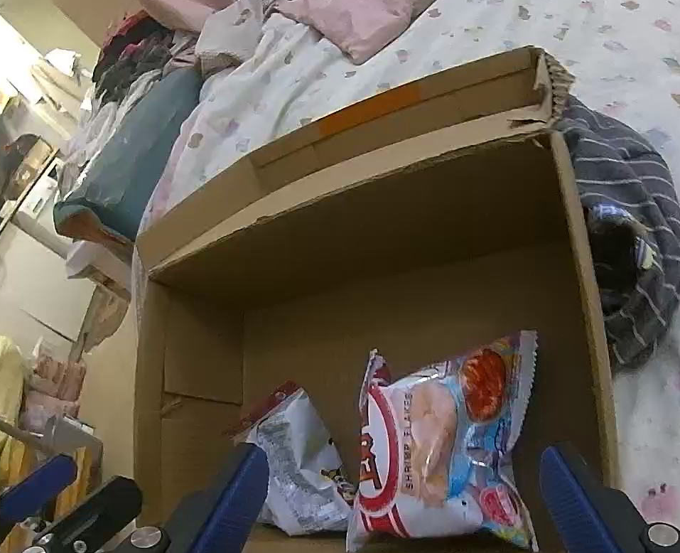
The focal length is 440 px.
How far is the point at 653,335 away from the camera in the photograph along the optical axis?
0.185 m

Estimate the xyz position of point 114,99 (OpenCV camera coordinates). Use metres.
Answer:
(-0.499, -0.396, 0.814)

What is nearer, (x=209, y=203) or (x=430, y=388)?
(x=430, y=388)

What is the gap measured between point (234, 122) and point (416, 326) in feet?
1.564

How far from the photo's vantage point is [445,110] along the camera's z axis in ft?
1.110

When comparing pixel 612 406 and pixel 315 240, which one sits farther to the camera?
pixel 315 240

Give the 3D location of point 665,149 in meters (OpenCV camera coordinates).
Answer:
(0.234, -0.105, 0.251)

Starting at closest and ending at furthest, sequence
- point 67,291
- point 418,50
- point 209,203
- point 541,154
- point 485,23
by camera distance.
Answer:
point 541,154 < point 209,203 < point 485,23 < point 418,50 < point 67,291

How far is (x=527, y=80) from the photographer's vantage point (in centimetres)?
29.8

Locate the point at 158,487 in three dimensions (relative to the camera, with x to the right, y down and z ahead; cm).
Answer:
(-13.0, 13.8, 25.9)

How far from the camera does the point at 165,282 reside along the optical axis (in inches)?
12.13

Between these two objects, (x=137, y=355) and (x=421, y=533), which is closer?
(x=421, y=533)

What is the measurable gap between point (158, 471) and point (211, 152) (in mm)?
441

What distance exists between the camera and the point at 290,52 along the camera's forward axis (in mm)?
710

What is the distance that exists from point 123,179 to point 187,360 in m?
0.376

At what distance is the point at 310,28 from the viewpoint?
758 mm

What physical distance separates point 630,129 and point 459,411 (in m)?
0.242

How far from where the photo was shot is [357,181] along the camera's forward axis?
0.206 metres

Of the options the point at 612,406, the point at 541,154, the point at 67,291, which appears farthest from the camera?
the point at 67,291

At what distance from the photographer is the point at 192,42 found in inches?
33.15

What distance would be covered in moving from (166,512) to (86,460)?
4.475 feet

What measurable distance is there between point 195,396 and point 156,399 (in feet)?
0.119

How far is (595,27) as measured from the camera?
371 mm
